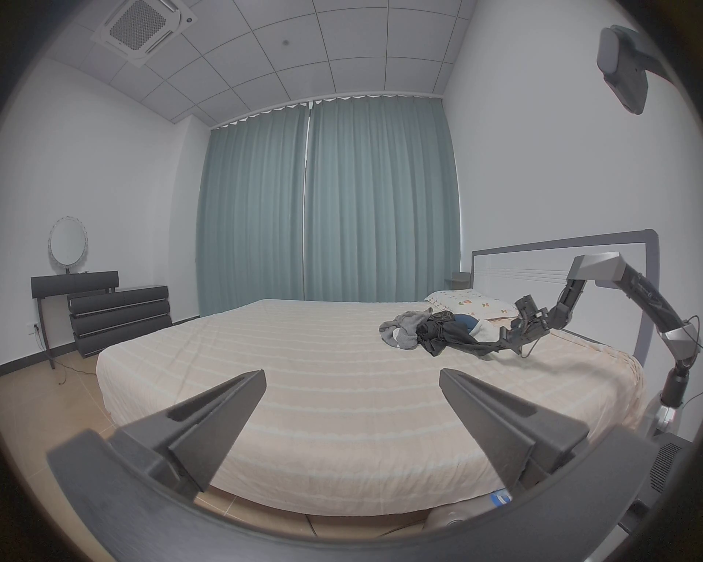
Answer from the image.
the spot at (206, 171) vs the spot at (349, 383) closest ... the spot at (349, 383)
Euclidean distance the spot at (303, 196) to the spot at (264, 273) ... 3.2 ft
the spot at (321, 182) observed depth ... 6.3 ft
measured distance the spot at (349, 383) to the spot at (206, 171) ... 10.4 ft
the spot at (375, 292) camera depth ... 6.4 ft
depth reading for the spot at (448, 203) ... 5.9 ft
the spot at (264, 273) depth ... 6.8 ft
